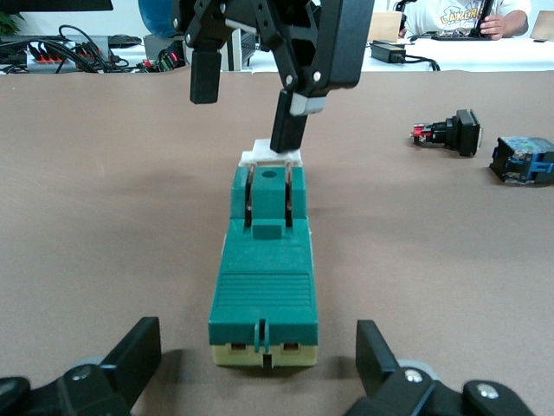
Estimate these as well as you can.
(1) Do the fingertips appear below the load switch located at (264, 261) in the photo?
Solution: Yes.
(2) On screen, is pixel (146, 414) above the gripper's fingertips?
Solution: No.
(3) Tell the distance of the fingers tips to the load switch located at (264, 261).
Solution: 4.1cm.
